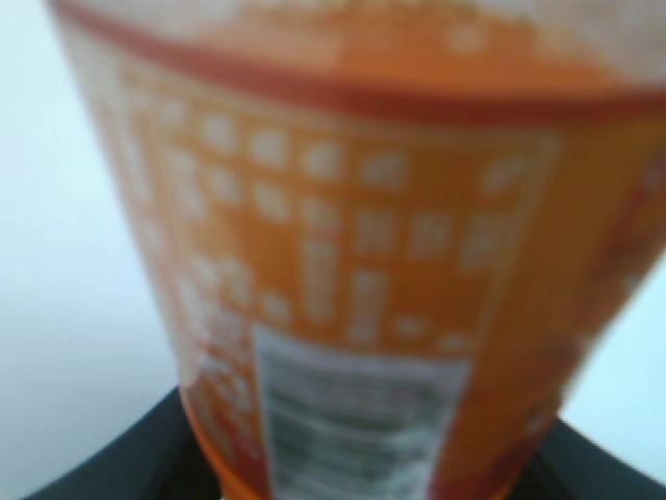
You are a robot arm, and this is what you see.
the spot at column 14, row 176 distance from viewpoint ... 24.5 centimeters
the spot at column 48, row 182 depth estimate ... 23.9 centimeters
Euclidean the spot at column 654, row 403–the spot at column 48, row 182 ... 26.6 centimeters
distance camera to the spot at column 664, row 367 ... 19.4 centimeters
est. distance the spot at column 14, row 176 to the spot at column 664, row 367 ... 29.1 centimeters
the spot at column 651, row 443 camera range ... 17.2 centimeters
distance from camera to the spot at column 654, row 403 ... 18.3 centimeters
